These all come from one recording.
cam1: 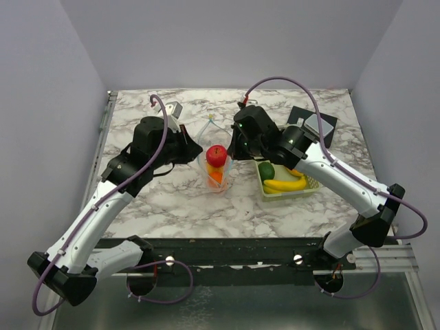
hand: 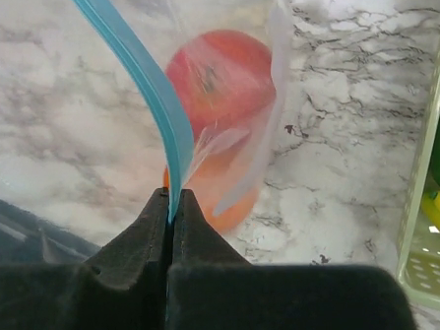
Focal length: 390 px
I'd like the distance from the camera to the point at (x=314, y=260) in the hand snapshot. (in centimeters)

40.5cm

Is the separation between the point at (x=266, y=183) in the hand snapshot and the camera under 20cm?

No

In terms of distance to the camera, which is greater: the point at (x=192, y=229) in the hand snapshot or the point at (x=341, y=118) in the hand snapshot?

The point at (x=341, y=118) in the hand snapshot

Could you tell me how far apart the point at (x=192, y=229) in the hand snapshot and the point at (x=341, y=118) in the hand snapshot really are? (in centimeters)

31.3cm

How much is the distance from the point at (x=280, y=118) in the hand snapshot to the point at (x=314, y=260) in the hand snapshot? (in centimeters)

14.9cm

